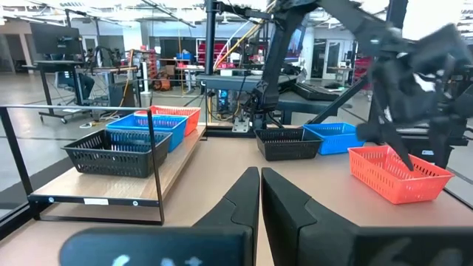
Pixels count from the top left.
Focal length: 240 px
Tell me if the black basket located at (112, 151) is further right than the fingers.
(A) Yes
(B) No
(B)
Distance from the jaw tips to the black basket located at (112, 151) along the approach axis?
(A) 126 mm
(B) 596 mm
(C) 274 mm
(C)
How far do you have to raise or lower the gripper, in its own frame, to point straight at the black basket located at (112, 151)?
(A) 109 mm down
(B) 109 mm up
(A)
